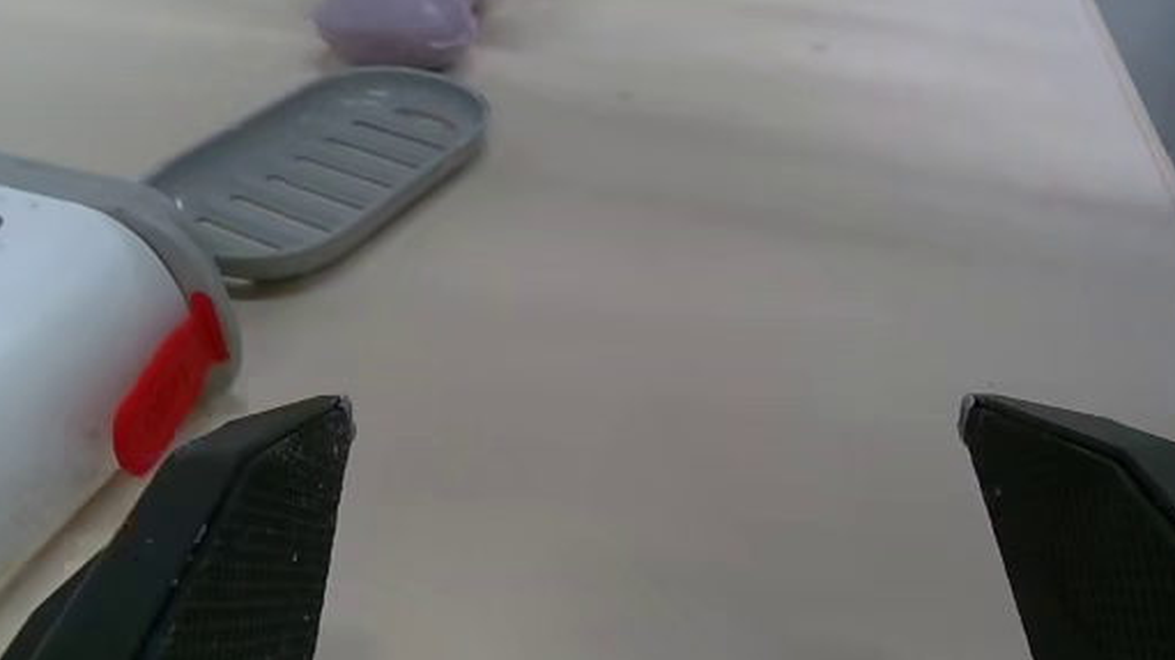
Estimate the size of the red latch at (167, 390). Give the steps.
True size ≈ 2.8 cm
Edges: (119, 463), (217, 316)
Size in pixels = √((217 − 119)² + (463 − 316)²) = 177 px
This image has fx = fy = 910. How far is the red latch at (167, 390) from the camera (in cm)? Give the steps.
Depth = focal length × true size / size in pixels = 910 × 2.8 / 177 = 14.4 cm
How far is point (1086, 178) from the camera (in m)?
0.26
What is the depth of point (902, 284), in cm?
21.0
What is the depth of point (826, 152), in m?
0.26
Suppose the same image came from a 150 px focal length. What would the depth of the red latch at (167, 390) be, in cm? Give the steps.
Depth = focal length × true size / size in pixels = 150 × 2.8 / 177 = 2.4 cm
